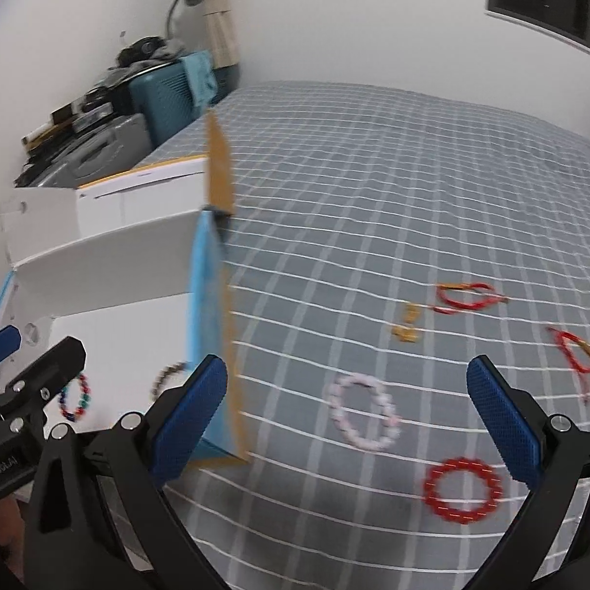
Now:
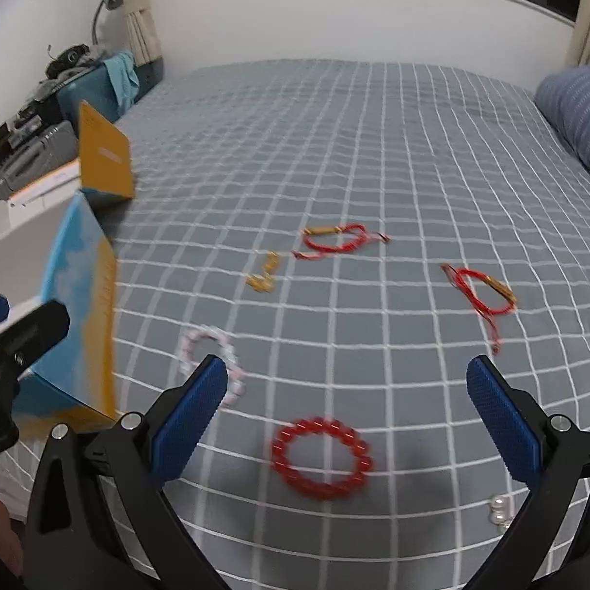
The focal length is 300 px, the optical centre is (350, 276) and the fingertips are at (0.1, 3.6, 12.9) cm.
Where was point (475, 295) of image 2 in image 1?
[572, 355]
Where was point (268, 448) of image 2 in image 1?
[421, 485]
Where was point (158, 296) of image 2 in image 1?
[294, 335]
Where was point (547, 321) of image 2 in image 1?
out of view
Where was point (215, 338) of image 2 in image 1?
[369, 385]
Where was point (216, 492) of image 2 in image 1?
[371, 528]
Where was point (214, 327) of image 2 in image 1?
[368, 375]
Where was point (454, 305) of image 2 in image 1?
[558, 363]
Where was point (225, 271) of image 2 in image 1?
[367, 317]
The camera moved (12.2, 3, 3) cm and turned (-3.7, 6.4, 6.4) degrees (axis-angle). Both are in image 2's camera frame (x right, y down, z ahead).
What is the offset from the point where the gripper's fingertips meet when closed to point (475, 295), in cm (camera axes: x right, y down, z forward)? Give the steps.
Match in image 1: (572, 355)
Lens distortion: too large to triangulate
Depth ~ 29.8 cm
Right of the camera ~ 13.3 cm
Down from the camera ~ 2.0 cm
From the fingertips = (right, down, depth) - fingertips = (13.3, 2.0, 29.8) - (0.1, 3.6, 12.9) = (13.2, -1.6, 16.9) cm
If I closed now, would that point be between the fingertips? no
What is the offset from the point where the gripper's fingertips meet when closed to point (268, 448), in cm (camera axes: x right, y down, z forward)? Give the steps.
Match in image 1: (421, 485)
Lens distortion: too large to triangulate
Depth ~ 19.9 cm
Right of the camera ~ -6.3 cm
Down from the camera ~ 13.4 cm
From the fingertips = (right, down, depth) - fingertips = (-6.3, 13.4, 19.9) - (0.1, 3.6, 12.9) = (-6.4, 9.8, 7.0) cm
If I closed now, would that point be between the fingertips? no
